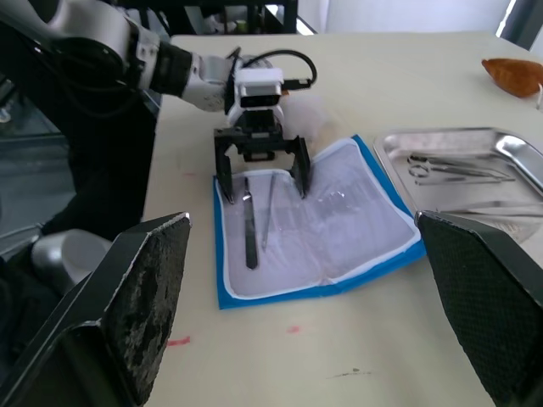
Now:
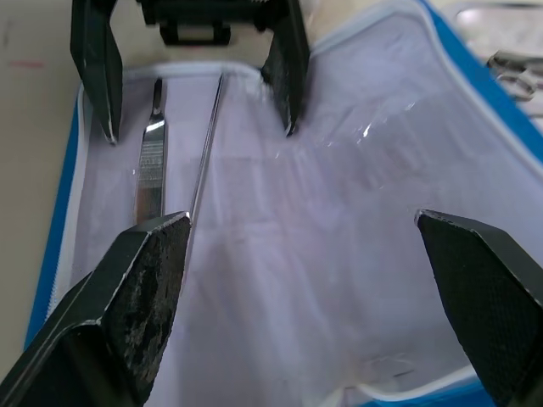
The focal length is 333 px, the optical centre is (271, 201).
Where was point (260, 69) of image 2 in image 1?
[289, 170]
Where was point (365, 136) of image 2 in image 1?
[333, 196]
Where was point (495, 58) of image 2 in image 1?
[411, 156]
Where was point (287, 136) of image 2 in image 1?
[302, 199]
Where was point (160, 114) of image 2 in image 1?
[248, 192]
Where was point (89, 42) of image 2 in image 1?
[223, 168]
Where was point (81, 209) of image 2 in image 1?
[225, 227]
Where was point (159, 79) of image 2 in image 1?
[246, 177]
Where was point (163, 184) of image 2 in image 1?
[253, 218]
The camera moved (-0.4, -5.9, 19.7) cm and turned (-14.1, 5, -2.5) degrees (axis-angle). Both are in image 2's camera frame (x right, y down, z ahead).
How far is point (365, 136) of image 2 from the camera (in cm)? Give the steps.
In image 1: (333, 196)
Lens distortion: small
Without the rotation = (333, 196) rotated by (14.1, -5, 2.5) degrees = (307, 115)
Shift in x = 307 − 365 = -58 px
Pixels from centre = 307 − 271 = 36 px
Depth = (focal length × move right − pixels from centre × move ahead) ÷ shift = (333 × (-0.4) − 36 × 19.7) ÷ (-58) = (-133.2 − 709.2) ÷ (-58) = -842.4 ÷ (-58) = 14.5 cm
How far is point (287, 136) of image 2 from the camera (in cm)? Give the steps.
In image 1: (302, 199)
Lens distortion: small
Without the rotation = (302, 199) rotated by (14.1, -5, 2.5) degrees = (275, 116)
Shift in y = 116 − 136 = -20 px
Pixels from centre = 116 − 201 = -85 px
Depth = (focal length × move down − pixels from centre × move ahead) ÷ shift = (333 × (-5.9) − (-85) × 19.7) ÷ (-20) = (-1964.7 − (-1674.5)) ÷ (-20) = -290.2 ÷ (-20) = 14.5 cm
